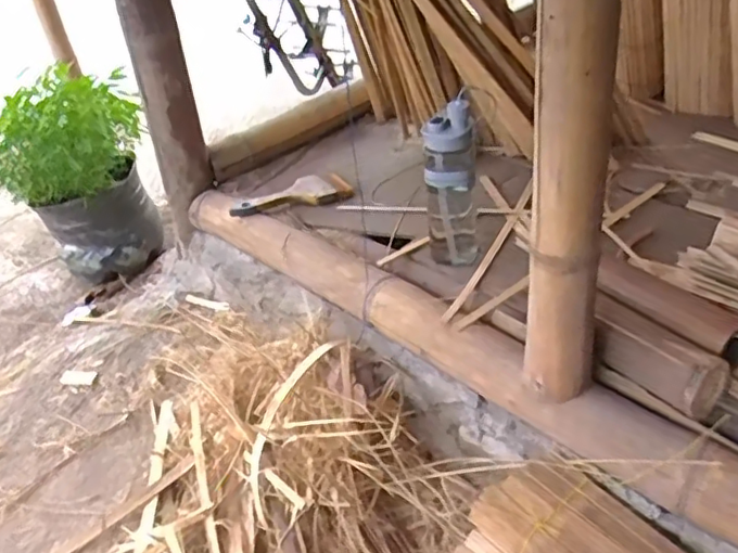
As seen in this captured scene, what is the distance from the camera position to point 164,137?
1.179 m

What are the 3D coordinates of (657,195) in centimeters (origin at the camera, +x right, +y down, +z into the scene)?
(45.7, -12.8, 107.7)

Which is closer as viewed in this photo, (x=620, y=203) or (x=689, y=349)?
(x=689, y=349)

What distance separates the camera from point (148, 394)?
43.04 inches

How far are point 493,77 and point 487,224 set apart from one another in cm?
23.4

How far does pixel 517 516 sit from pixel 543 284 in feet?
0.837

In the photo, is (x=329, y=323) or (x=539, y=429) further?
(x=329, y=323)

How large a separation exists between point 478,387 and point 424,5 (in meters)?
0.591

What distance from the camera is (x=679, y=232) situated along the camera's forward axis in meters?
1.028

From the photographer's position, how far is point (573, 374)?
743 millimetres

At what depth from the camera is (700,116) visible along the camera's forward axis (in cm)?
123.9

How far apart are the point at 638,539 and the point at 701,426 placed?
0.138m

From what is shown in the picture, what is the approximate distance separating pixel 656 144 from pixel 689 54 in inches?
6.12

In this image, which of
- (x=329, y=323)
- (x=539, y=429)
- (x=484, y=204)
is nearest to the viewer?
(x=539, y=429)

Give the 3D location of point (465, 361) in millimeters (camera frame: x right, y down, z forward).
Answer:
(120, 107, 841)

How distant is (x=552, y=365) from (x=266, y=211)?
610 mm

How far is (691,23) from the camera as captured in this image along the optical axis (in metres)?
1.127

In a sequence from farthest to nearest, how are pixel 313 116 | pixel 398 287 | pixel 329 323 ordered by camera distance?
pixel 313 116, pixel 329 323, pixel 398 287

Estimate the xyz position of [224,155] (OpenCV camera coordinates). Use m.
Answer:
(-0.279, -0.233, 1.281)

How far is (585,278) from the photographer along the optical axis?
2.264 ft

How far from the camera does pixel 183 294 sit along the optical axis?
1289mm

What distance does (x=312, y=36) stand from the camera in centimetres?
142.7

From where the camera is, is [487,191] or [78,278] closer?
[487,191]
